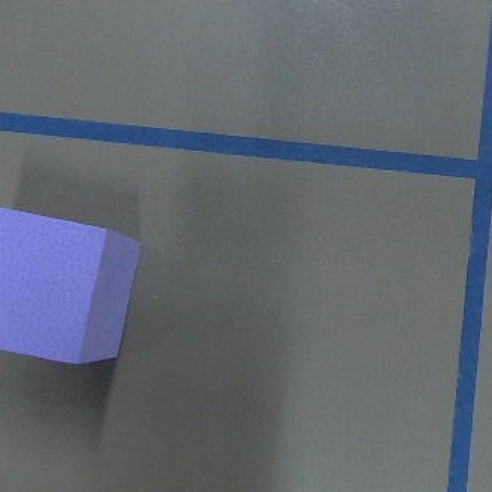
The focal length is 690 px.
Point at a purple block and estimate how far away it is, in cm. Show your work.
Pixel: (42, 282)
Edge pixels: (28, 354), (56, 219)
Size in pixels = √((56 − 28)² + (354 − 219)²) = 138 px
True size ≈ 5.9 cm
Depth = focal length × true size / size in pixels = 690 × 5.9 / 138 = 29.5 cm
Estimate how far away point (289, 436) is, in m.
0.35
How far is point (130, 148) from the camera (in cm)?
36.2
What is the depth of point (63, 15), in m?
0.37
